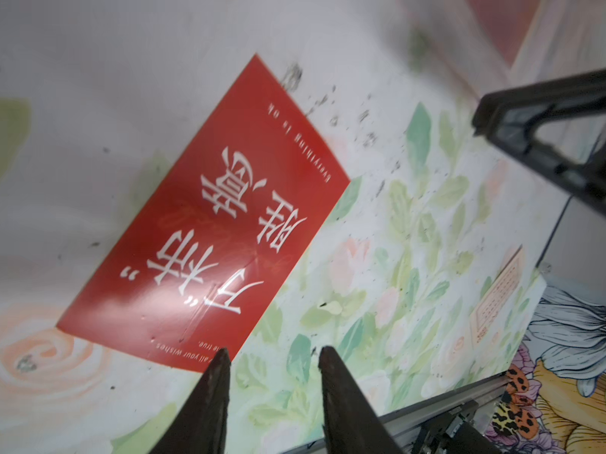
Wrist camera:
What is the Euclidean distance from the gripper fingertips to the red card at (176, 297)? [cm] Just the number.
6.4
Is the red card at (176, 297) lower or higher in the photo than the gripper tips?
higher
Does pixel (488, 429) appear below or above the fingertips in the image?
below
